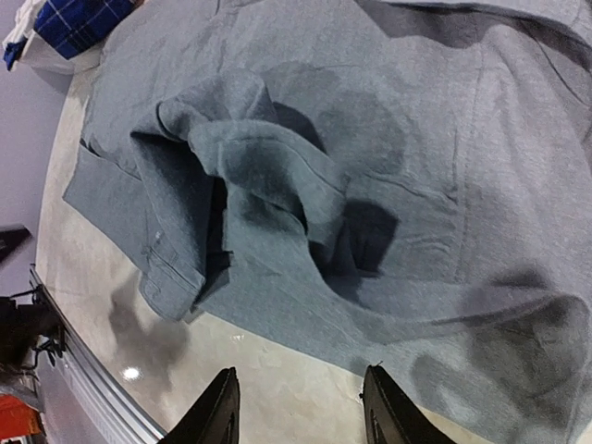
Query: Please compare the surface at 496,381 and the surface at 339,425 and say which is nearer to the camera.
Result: surface at 496,381
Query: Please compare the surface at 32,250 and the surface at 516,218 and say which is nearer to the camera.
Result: surface at 516,218
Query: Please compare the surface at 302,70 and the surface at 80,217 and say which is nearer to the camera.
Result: surface at 302,70
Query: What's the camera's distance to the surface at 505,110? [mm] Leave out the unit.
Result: 112
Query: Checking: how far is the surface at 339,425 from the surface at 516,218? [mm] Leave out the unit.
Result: 157
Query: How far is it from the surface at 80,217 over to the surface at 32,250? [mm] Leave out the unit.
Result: 378
